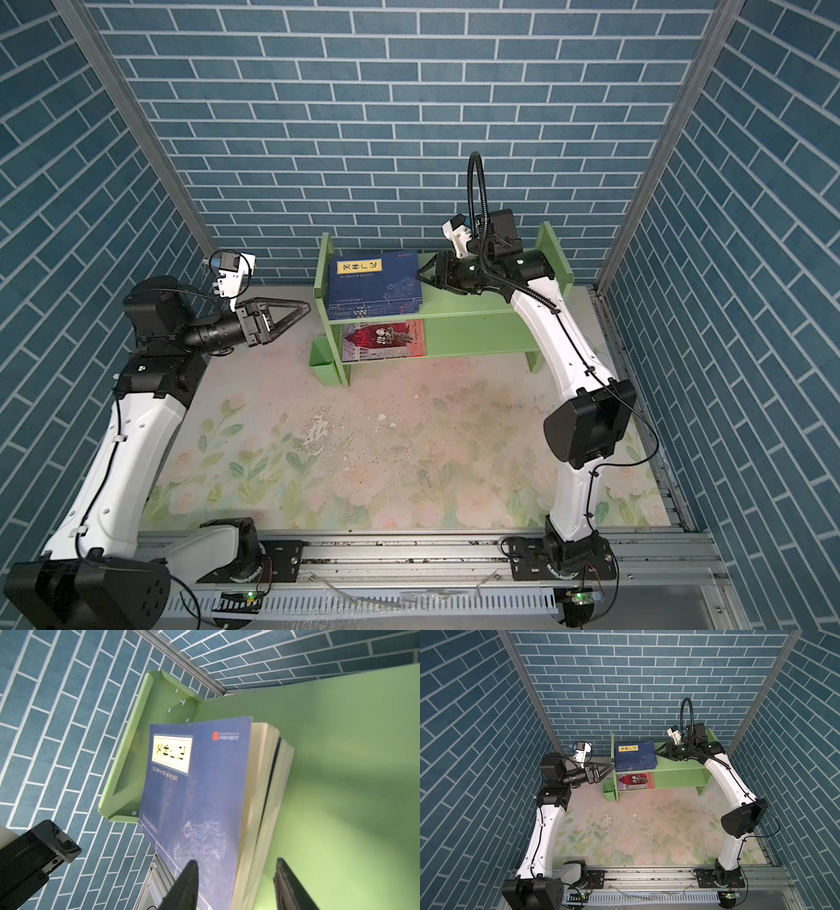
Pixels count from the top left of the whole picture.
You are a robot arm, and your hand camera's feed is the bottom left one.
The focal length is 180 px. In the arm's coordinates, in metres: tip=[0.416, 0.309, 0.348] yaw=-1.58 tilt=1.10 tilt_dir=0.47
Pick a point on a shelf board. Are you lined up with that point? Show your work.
Shelf board: pixel (371, 766)
Where the gripper would land if lowered straight down: (284, 864)
Error right in the image: about 0.071 m
Error up in the image: about 0.055 m
Image right, in the arm's axes = (cos(yaw), sin(yaw)) = (cos(-1.58), sin(-1.58)) = (-0.009, -1.000)
Image up, in the arm's axes = (-sin(yaw), cos(yaw)) = (1.000, -0.009)
Move = error right * image right + error up * image up = 0.071 * (-0.009, -1.000) + 0.055 * (1.000, -0.009) = (0.054, -0.071) m
Goal = tip + move = (0.416, 0.309) + (0.054, -0.071) = (0.470, 0.238) m
Length of the move = sqrt(0.054^2 + (-0.071)^2) = 0.089 m
Lined up (within 0.02 m)? 0.089 >= 0.02, so no
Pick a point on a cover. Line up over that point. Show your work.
Cover: pixel (195, 792)
Where the gripper would land if lowered straight down: (284, 864)
Error right in the image: about -0.048 m
Error up in the image: about 0.052 m
Image right, in the arm's axes = (cos(yaw), sin(yaw)) = (cos(-1.58), sin(-1.58)) = (-0.009, -1.000)
Image up, in the arm's axes = (-sin(yaw), cos(yaw)) = (1.000, -0.009)
Move = error right * image right + error up * image up = -0.048 * (-0.009, -1.000) + 0.052 * (1.000, -0.009) = (0.052, 0.048) m
Goal = tip + move = (0.416, 0.309) + (0.052, 0.048) = (0.468, 0.357) m
Length of the move = sqrt(0.052^2 + 0.048^2) = 0.071 m
Lined up before the move (within 0.02 m)? 0.071 >= 0.02, so no
